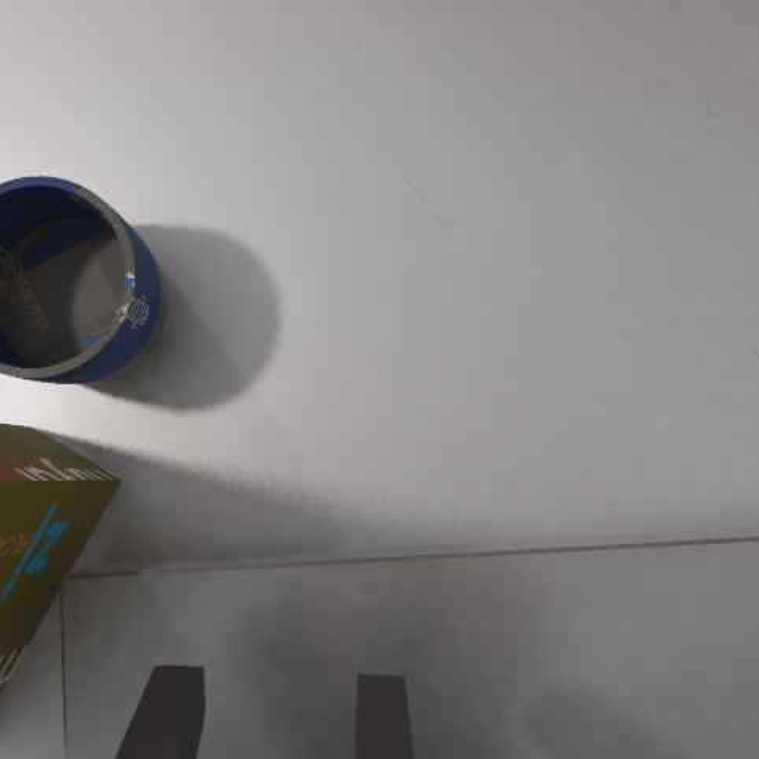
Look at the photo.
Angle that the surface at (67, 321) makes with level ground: 0°
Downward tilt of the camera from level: 84°
